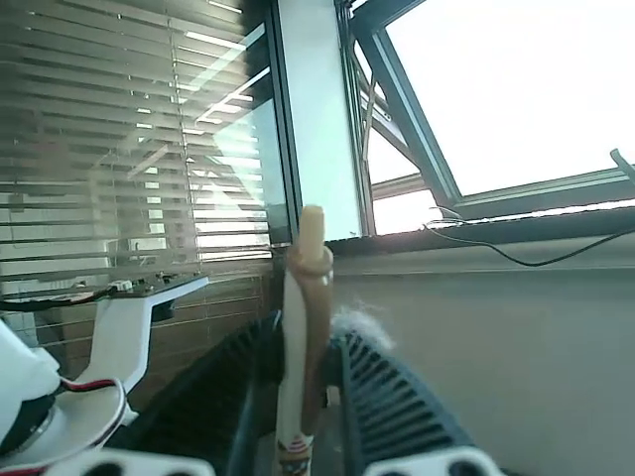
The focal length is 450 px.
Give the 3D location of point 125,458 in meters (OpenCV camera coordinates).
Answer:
(-0.032, 0.035, 0.071)

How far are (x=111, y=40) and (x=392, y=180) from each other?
1.749ft

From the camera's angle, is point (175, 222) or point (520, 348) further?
point (175, 222)

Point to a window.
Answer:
(516, 89)

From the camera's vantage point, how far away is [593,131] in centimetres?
62.1

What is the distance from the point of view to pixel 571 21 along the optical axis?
0.610 m

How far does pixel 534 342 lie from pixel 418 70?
1.760ft

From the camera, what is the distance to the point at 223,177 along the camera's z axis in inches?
29.19

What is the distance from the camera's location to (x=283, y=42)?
79.6 centimetres

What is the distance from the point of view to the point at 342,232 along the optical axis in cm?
83.2

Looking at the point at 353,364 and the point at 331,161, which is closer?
the point at 353,364

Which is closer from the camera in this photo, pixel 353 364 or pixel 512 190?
pixel 353 364

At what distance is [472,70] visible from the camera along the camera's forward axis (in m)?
0.735

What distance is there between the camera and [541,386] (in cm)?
48.3

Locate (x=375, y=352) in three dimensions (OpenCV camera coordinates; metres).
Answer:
(0.012, 0.028, 0.110)

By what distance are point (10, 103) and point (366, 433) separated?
2.229 ft

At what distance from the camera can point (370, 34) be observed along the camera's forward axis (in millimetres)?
813

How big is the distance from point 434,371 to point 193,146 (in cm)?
49.6
